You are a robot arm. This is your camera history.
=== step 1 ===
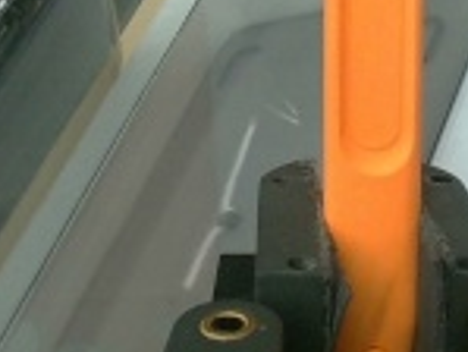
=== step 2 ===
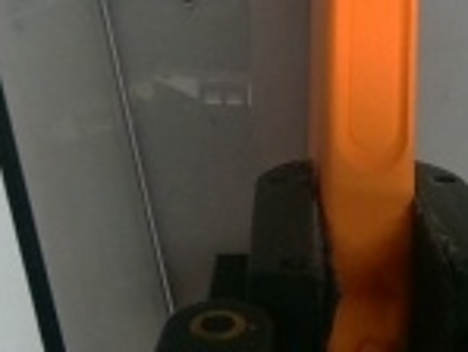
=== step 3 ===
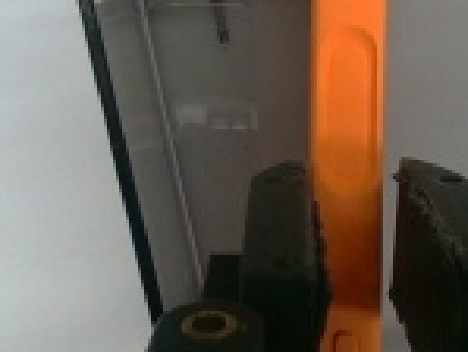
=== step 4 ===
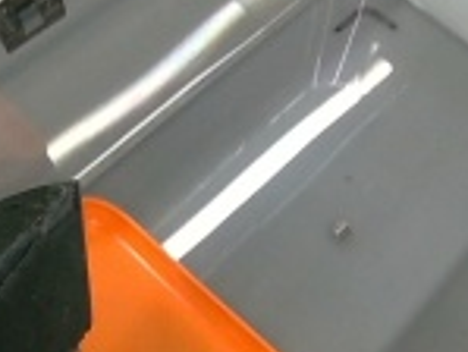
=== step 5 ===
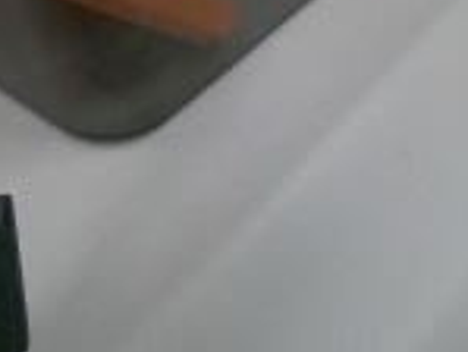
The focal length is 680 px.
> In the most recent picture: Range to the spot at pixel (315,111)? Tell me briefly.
Roughly 20.4 cm from the viewpoint.
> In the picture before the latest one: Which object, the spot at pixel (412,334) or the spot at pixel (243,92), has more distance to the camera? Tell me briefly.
That's the spot at pixel (243,92).
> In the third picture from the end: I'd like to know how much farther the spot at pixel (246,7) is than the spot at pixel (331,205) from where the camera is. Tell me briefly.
Around 8.9 cm deeper.
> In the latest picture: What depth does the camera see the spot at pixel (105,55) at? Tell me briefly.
The depth is 17.5 cm.
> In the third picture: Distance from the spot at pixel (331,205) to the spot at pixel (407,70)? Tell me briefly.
Estimated: 10.3 cm.
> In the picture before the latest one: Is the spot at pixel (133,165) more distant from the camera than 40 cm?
No.
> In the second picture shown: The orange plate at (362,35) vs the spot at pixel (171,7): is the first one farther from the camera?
No.
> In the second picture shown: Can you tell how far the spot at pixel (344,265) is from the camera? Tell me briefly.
8.8 cm.
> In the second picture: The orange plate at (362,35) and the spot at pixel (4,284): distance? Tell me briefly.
The distance is about 11.3 cm.
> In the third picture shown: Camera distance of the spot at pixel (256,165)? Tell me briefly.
About 18.3 cm from the camera.
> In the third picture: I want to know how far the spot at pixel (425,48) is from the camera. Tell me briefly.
That's 18.2 cm.
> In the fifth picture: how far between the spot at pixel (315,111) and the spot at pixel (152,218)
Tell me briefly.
The distance is about 5.9 cm.
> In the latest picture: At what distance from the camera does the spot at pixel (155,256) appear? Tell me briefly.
Maybe 17.6 cm.
